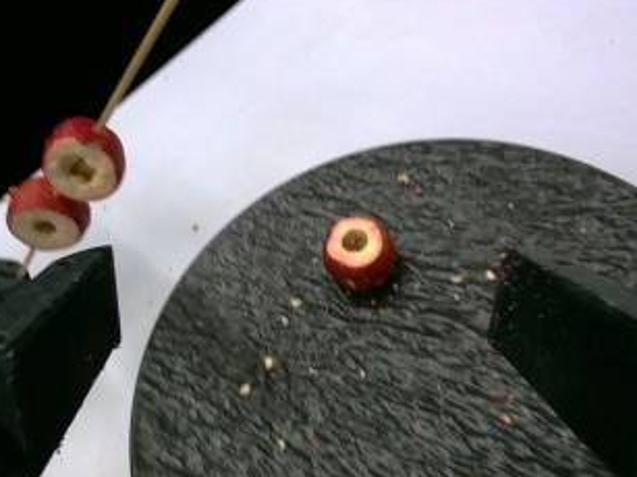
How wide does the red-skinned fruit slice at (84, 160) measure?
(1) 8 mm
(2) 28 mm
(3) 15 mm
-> 2
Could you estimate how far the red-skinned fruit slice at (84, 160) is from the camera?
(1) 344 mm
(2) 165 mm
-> 2
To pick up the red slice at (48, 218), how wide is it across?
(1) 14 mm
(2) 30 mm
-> 2
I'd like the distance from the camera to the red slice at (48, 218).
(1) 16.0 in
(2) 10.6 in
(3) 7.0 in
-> 3
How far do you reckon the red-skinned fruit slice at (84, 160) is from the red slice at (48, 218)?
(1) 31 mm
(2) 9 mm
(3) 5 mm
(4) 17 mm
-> 1
